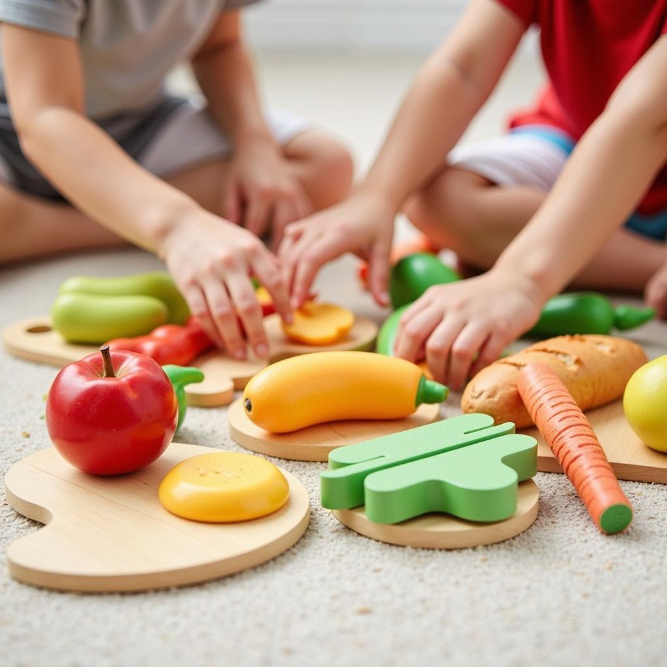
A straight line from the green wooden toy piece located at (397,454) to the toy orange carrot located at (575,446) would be four inches long.
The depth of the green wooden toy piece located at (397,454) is thirty-three inches.
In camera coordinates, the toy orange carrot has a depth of thirty-three inches.
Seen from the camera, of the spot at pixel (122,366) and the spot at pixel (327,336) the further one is the spot at pixel (327,336).
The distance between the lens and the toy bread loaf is thirty-eight inches.
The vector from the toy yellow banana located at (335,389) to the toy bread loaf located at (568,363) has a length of seven inches.
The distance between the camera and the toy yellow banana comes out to thirty-six inches.
